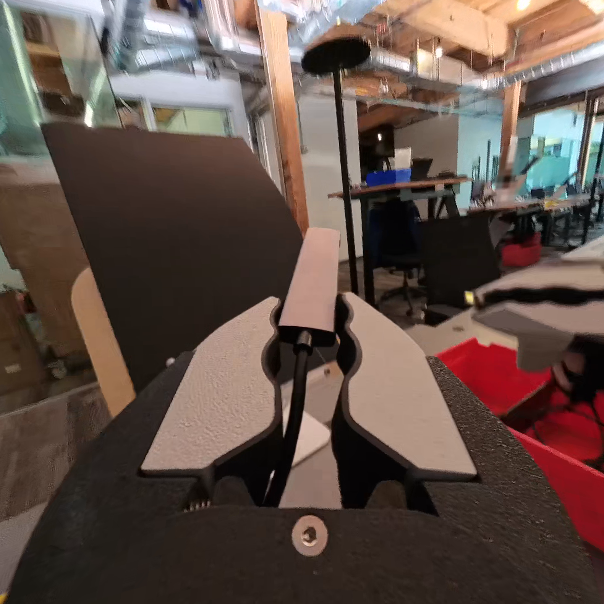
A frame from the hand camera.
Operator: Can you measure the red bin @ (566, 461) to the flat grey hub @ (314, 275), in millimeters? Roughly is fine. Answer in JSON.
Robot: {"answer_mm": 358}
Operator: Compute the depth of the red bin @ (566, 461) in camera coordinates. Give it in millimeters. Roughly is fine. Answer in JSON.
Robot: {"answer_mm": 298}
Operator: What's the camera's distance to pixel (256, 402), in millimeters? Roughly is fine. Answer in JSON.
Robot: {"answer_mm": 76}
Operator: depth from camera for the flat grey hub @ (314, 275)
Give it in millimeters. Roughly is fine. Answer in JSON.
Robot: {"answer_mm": 140}
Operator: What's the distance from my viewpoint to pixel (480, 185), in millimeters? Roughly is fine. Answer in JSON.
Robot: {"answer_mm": 4488}
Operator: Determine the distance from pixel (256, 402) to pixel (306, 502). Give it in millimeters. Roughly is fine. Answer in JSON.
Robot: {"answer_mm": 408}
